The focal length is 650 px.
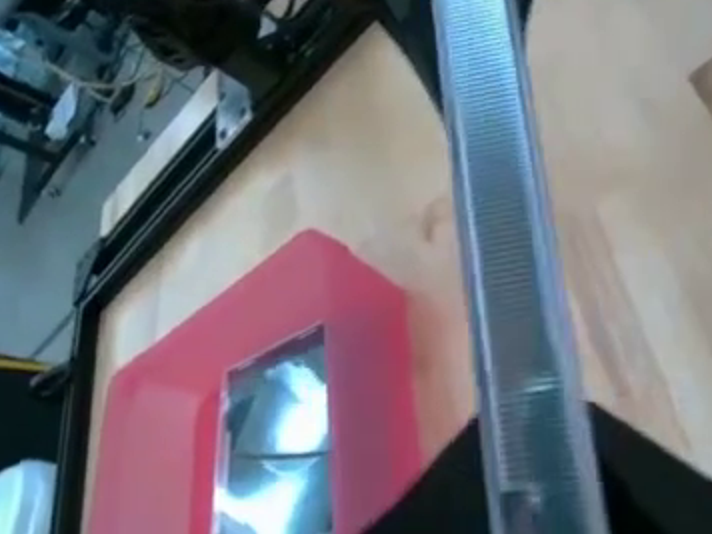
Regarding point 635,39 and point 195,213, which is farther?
point 195,213

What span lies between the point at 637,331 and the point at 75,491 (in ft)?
1.95

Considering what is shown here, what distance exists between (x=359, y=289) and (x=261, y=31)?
12.49 inches

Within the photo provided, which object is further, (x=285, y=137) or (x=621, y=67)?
(x=285, y=137)

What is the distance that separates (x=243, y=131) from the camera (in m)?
0.60

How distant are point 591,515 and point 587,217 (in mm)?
267

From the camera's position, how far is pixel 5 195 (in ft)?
17.82

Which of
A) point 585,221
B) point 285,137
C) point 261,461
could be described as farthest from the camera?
point 285,137

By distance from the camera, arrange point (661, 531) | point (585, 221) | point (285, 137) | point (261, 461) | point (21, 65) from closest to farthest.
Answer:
point (661, 531)
point (585, 221)
point (261, 461)
point (285, 137)
point (21, 65)

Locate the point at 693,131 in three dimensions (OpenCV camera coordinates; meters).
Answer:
(0.151, -0.062, 0.273)

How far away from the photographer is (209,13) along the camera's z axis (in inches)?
21.28

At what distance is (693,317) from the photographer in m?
0.24

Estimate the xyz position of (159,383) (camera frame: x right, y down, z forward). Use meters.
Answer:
(-0.141, 0.086, 0.504)

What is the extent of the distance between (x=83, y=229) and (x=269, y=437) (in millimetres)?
4270

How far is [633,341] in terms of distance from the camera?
0.26 metres

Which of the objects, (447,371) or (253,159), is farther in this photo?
(253,159)

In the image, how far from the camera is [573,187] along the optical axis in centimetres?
31.7

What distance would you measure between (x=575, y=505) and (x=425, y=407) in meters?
0.29

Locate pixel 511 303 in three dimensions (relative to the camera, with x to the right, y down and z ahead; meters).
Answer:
(0.017, 0.004, 0.069)

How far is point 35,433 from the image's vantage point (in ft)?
6.15

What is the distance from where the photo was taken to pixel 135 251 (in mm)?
721

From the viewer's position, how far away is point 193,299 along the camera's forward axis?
0.61m

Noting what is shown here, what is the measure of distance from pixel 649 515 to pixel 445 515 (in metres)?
0.02
